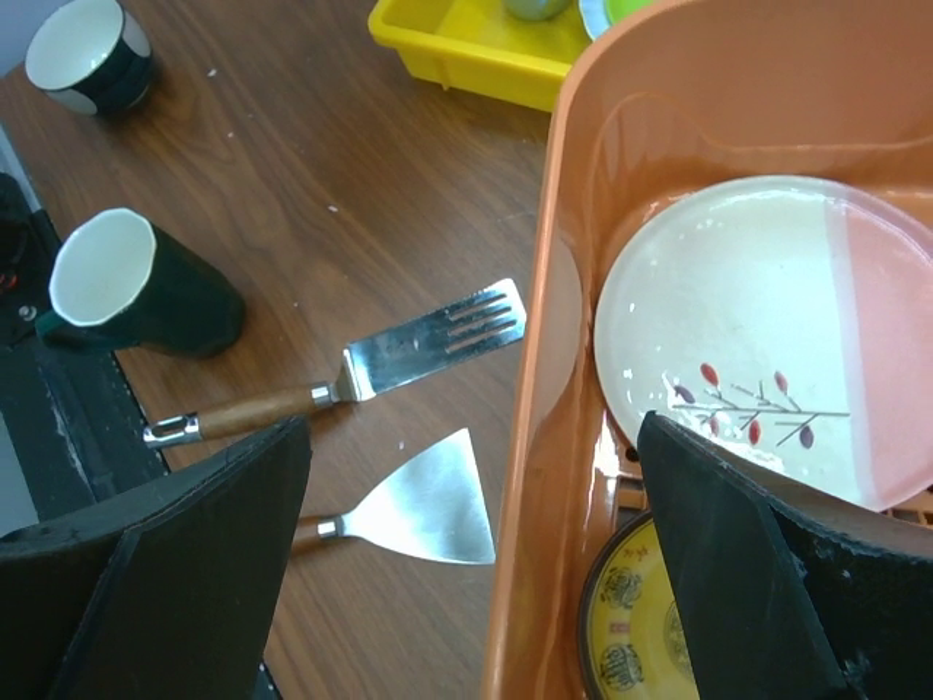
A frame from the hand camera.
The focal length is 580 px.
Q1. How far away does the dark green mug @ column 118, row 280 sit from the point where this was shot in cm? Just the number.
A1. 38.6

